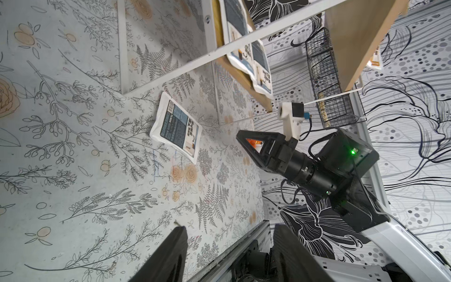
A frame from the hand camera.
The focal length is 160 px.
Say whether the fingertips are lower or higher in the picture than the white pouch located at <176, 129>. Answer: lower
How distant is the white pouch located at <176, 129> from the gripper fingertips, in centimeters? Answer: 24.8 cm
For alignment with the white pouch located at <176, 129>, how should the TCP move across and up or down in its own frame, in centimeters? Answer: left by 10.1 cm and down by 3.3 cm
